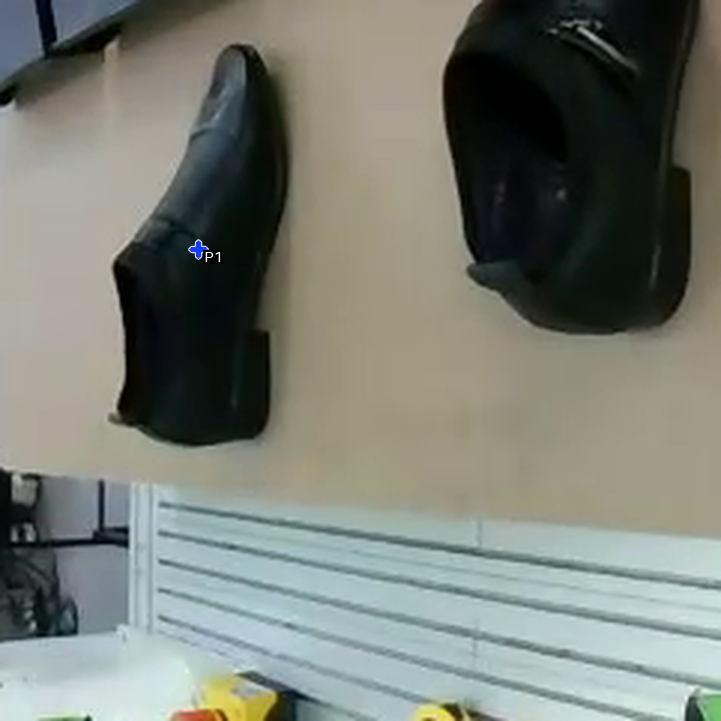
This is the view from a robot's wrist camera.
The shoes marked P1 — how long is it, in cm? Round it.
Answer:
It comes to about 26 cm.
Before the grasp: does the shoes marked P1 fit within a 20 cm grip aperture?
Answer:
Yes.
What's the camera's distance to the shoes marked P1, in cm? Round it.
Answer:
68 cm.
